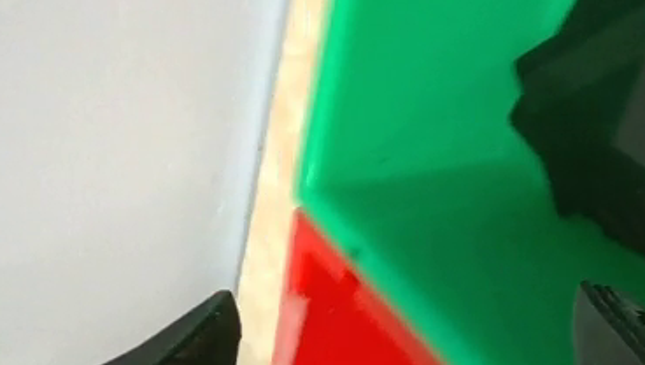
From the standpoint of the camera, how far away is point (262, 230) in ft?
1.441

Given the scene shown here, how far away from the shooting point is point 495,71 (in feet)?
0.752

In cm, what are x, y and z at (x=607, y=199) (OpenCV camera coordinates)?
(8.4, 0.5, 21.4)

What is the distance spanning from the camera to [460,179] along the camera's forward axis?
0.240 m

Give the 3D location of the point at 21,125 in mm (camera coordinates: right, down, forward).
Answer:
(-135, -26, 364)

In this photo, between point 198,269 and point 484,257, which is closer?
point 484,257

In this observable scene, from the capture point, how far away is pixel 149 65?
381 millimetres

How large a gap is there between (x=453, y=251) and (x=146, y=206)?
0.256 meters

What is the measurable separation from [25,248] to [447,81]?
26.8 centimetres

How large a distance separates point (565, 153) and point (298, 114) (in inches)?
7.23

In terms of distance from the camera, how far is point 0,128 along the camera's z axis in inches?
14.23

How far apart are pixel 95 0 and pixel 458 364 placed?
24.8 centimetres

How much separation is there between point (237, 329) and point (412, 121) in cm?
11.3

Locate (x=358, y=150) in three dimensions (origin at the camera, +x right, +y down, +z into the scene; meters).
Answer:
(0.011, -0.010, 0.225)

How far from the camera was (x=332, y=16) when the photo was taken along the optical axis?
203 mm

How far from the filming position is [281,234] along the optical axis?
41.7 centimetres

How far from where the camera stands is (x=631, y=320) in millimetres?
123

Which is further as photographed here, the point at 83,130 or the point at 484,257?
the point at 83,130

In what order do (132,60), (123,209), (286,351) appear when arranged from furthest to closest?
(123,209) > (132,60) > (286,351)

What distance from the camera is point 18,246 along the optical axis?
402mm

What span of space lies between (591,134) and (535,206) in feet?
0.101

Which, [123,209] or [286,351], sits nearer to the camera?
[286,351]

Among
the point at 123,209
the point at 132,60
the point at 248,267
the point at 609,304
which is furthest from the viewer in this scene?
the point at 248,267
